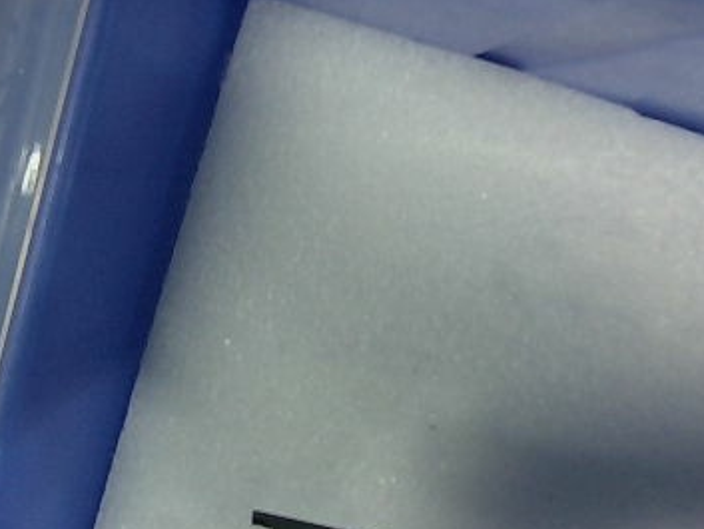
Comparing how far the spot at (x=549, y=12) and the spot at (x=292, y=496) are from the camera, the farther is the spot at (x=292, y=496).
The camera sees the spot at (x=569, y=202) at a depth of 21 cm.
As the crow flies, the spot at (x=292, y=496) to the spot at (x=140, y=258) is 7 cm.
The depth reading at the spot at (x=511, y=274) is 21 cm.
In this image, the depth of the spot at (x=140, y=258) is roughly 20 cm.
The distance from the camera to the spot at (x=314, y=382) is 22 cm.
